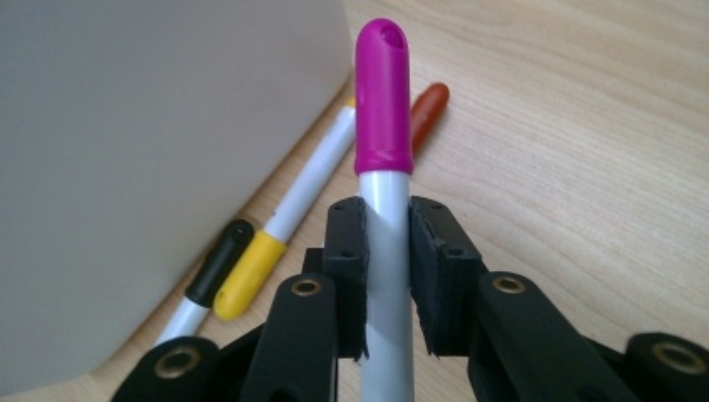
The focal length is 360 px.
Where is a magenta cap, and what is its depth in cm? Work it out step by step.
Pixel: (382, 109)
Endpoints: (355, 97), (408, 97)
Size in the image = 408 - 355 = 53 px
Real size ≈ 1.6 cm
Depth = focal length * real size / size in the image = 360 * 1.6 / 53 = 10.9 cm
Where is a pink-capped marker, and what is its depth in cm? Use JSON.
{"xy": [382, 159], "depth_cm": 9.8}
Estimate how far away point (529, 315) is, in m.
0.06
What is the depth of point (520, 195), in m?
0.18
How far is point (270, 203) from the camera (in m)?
0.20
